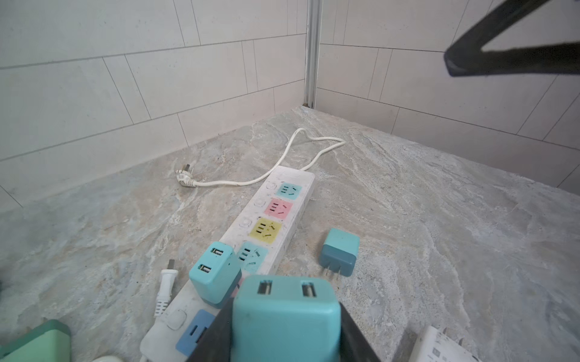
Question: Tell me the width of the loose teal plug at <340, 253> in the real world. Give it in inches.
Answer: 1.6 in

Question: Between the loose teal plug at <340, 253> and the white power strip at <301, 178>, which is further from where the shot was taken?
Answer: the white power strip

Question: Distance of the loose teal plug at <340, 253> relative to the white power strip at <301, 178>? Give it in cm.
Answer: 14.5 cm

